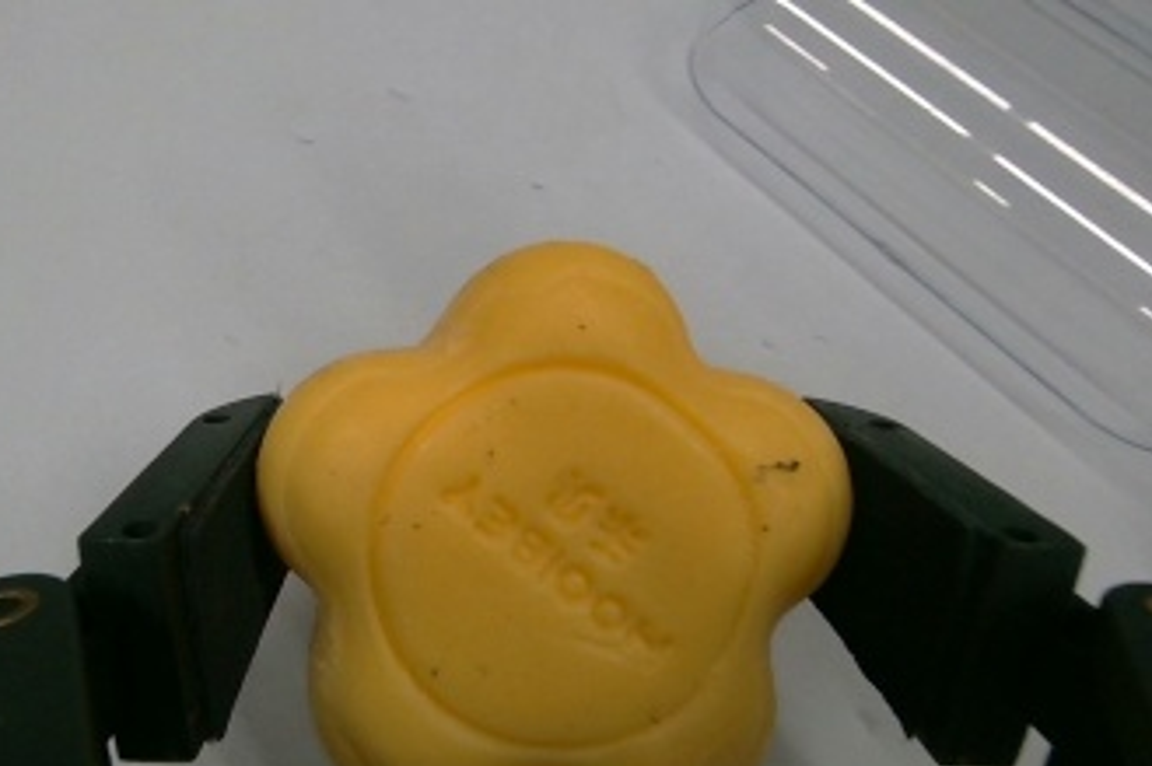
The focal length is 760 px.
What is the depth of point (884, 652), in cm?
8.0
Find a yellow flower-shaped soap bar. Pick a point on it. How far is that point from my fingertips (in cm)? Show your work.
Where the fingertips would meet: at (531, 477), depth ≈ 11.2 cm
Yellow flower-shaped soap bar: at (558, 498), depth ≈ 6.9 cm
Ahead = object depth − fingertip depth = 6.9 − 11.2 = -4.3 cm
Right of the fingertips ≈ -0.1 cm
Down from the fingertips ≈ -0.1 cm
Total distance = √(ahead² + right² + down²) = √((-4.3)² + (-0.1)² + (-0.1)²) = 4.3 cm
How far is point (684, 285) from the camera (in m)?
0.14
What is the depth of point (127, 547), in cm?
6.6
